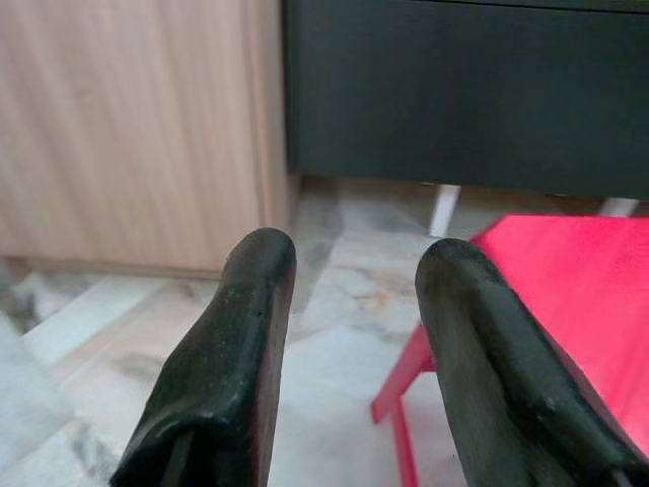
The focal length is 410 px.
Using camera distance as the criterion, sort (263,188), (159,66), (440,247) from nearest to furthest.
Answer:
(440,247)
(159,66)
(263,188)

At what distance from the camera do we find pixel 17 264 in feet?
2.759

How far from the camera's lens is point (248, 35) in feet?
1.665

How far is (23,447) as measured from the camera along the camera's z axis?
62.9 centimetres

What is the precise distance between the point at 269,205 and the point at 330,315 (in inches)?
11.02

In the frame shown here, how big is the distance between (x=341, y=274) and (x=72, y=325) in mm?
546

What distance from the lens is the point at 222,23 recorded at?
0.498 m

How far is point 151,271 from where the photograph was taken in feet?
2.725

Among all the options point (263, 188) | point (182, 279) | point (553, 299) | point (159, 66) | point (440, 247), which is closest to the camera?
point (440, 247)

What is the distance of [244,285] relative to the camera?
0.245ft

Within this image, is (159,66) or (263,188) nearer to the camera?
(159,66)

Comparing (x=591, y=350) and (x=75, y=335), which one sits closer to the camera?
(x=591, y=350)

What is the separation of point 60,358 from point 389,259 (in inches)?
27.08

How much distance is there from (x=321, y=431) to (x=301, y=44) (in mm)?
621

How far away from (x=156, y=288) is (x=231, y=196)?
0.327 metres

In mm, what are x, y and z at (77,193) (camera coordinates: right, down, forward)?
(-417, -82, 690)

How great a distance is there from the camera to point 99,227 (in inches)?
29.13

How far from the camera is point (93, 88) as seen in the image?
564 millimetres

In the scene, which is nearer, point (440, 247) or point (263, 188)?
point (440, 247)

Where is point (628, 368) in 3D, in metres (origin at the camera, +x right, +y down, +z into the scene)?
(0.199, 0.083, 0.270)

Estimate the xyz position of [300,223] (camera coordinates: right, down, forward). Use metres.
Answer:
(-0.064, -0.046, 1.042)

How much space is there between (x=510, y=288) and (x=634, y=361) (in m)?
0.269

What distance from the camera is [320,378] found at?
73.2 cm
